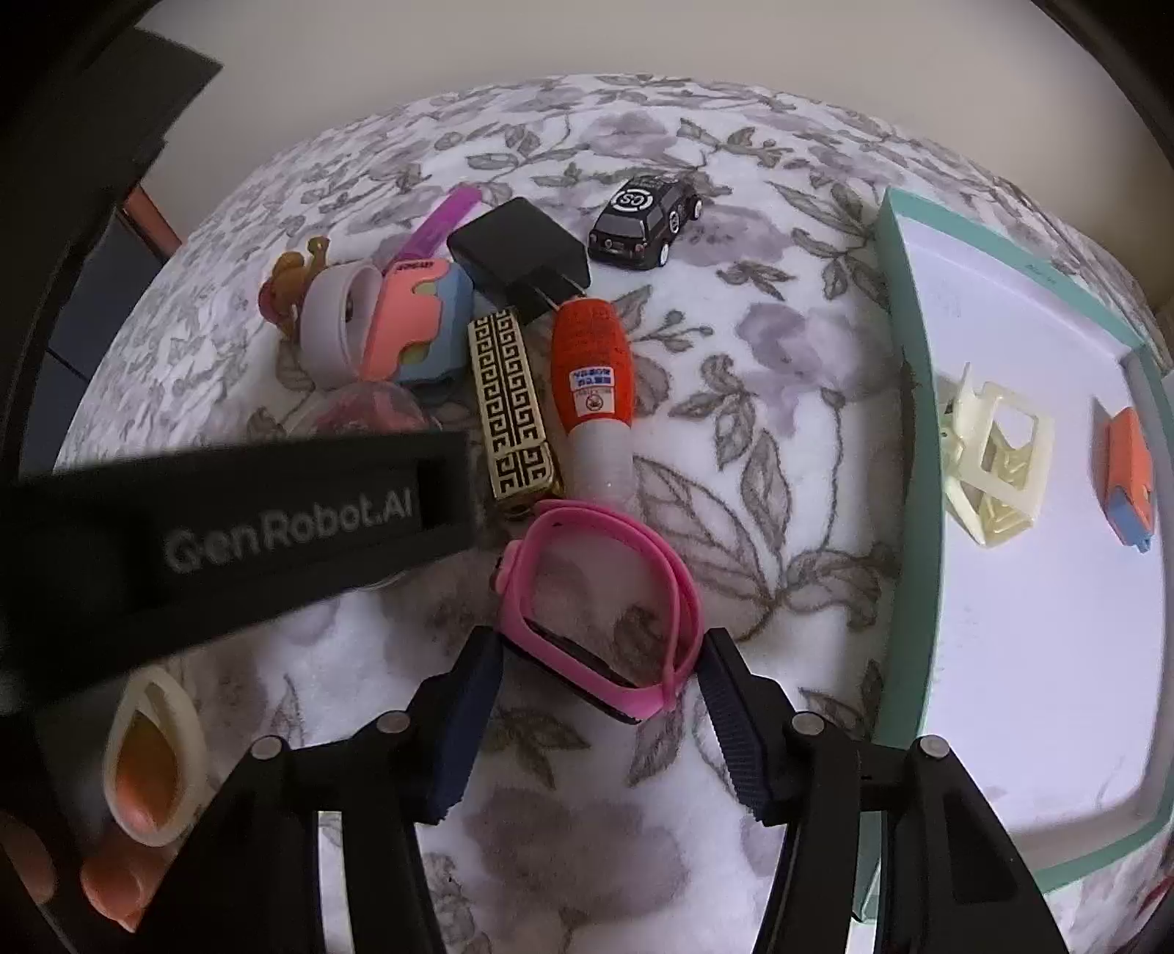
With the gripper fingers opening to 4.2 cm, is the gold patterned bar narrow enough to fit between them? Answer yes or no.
yes
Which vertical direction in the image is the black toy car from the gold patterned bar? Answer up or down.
up
